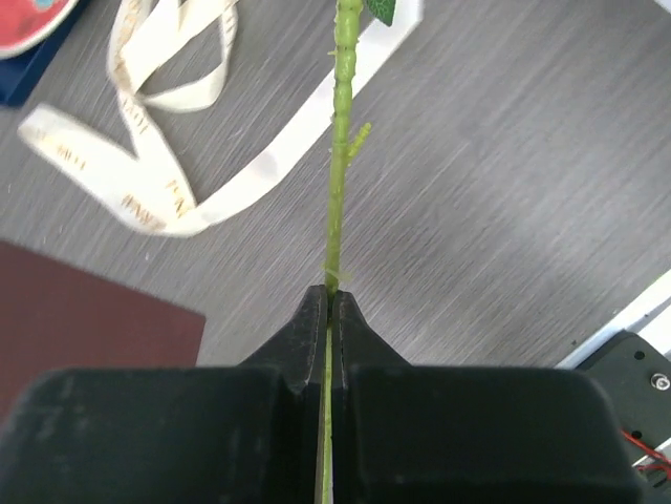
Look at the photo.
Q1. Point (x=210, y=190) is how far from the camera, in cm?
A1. The depth of point (x=210, y=190) is 32.6 cm.

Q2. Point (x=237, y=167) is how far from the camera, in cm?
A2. The depth of point (x=237, y=167) is 31.8 cm.

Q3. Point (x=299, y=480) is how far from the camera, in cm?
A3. The depth of point (x=299, y=480) is 6.3 cm.

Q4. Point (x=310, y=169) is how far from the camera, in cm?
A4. The depth of point (x=310, y=169) is 30.6 cm.

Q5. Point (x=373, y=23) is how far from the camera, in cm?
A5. The depth of point (x=373, y=23) is 28.2 cm.

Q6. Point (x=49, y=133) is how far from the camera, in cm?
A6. The depth of point (x=49, y=133) is 33.7 cm.

